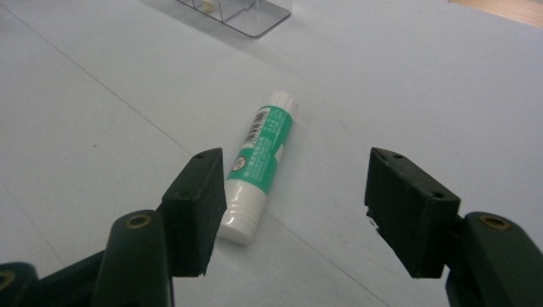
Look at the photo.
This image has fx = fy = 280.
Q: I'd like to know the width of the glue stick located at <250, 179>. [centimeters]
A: 2.3 cm
